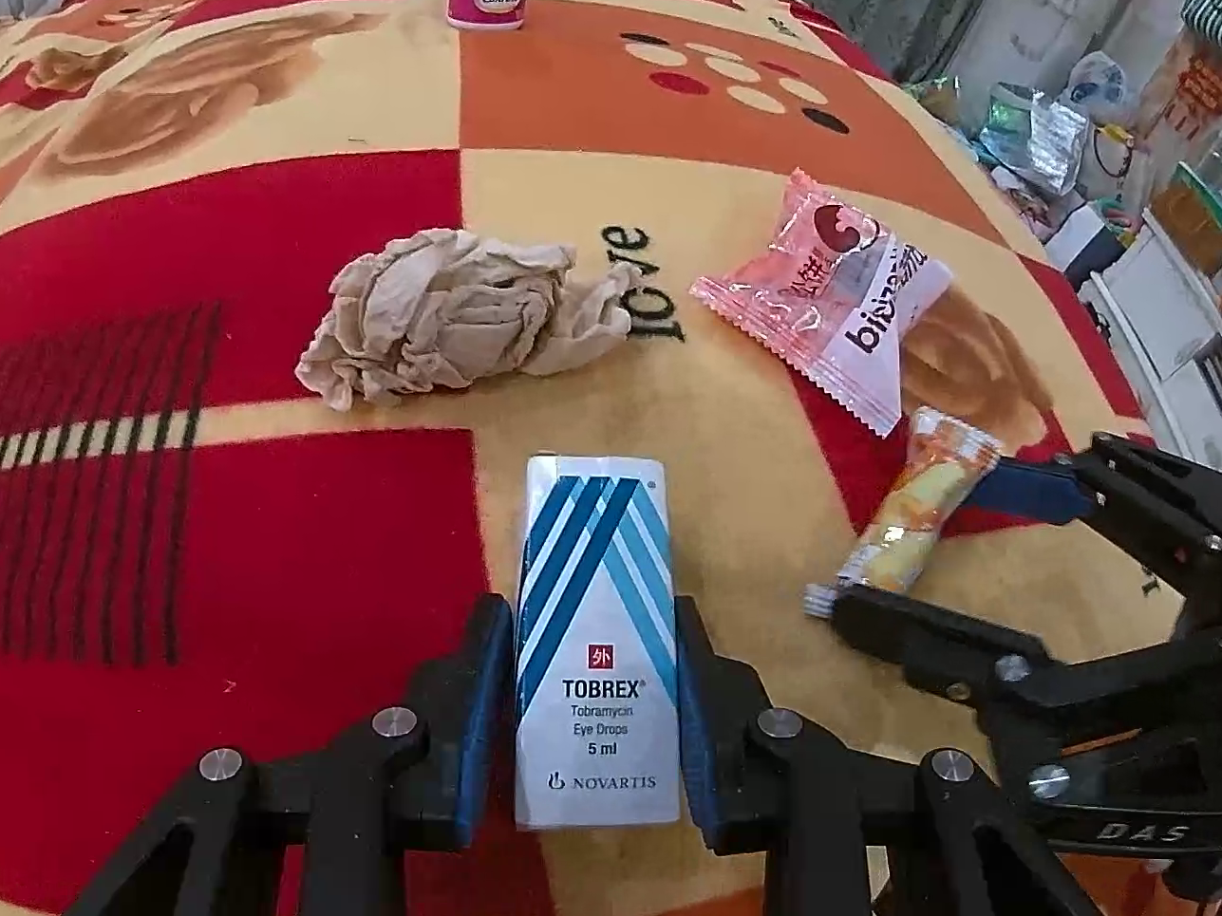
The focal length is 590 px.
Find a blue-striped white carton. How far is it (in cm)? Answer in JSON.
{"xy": [599, 757], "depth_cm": 8.9}
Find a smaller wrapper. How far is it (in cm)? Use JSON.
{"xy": [952, 457], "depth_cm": 14.1}
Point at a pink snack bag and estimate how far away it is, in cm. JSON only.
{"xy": [836, 289], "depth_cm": 16.8}
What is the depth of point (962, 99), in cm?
144.8
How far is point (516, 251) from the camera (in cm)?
12.6
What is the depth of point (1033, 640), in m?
0.09
